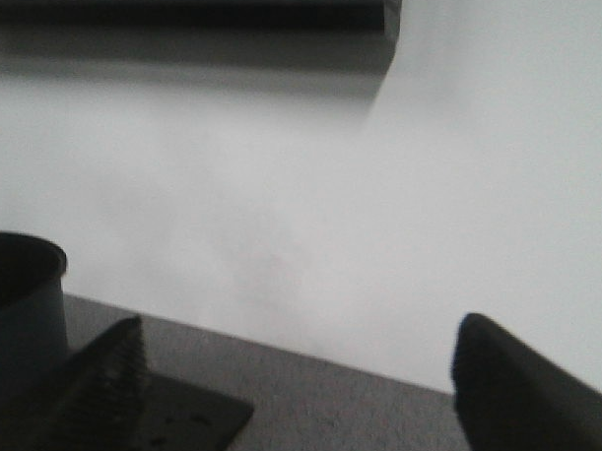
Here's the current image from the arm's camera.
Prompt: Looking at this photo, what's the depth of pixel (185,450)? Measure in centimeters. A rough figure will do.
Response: 36

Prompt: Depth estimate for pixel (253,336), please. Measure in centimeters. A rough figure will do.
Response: 53

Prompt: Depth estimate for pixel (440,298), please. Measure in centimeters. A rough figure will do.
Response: 45

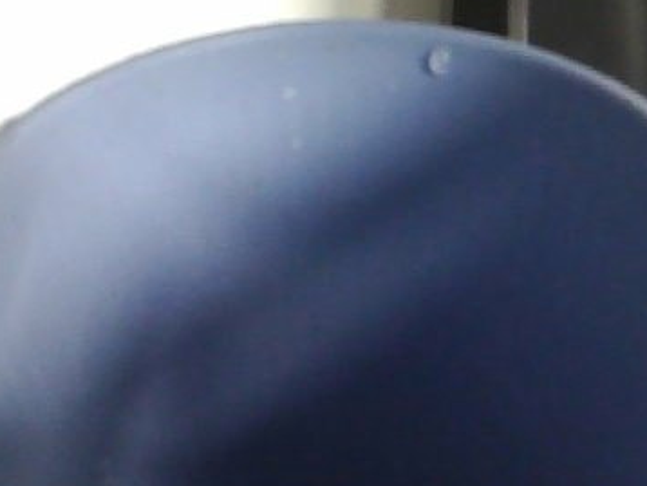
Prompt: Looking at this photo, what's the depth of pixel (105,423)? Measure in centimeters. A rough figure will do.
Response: 10

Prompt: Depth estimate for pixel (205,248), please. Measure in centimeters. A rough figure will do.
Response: 11

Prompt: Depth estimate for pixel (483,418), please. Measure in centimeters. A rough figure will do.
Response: 10

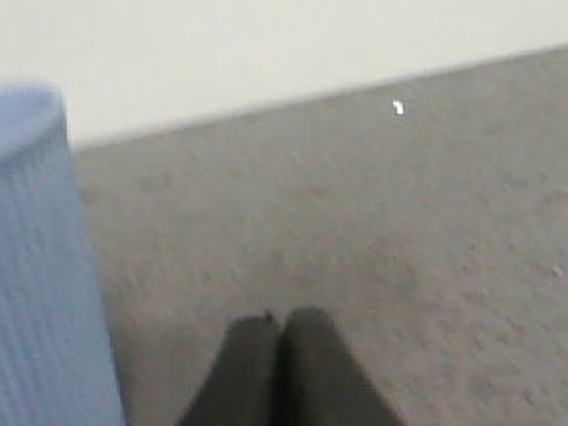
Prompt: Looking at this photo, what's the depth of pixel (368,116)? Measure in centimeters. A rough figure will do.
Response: 51

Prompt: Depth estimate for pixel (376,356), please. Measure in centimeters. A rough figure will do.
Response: 31

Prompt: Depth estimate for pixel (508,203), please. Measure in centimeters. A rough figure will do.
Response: 39

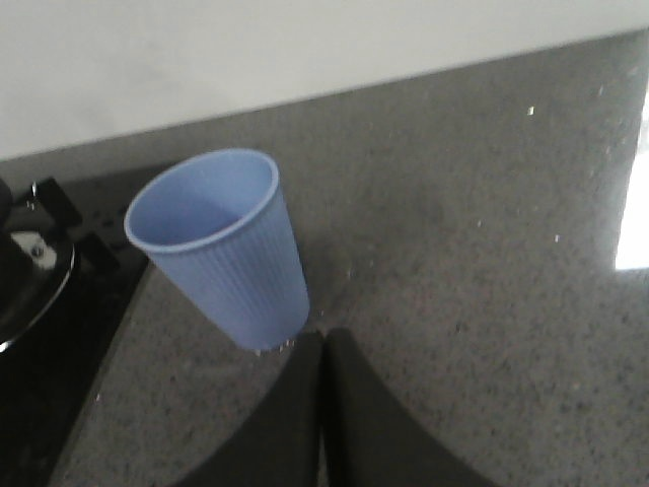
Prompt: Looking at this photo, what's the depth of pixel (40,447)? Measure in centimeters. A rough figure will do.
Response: 29

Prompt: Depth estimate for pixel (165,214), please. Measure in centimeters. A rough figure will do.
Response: 28

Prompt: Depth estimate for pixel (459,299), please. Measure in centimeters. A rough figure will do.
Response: 29

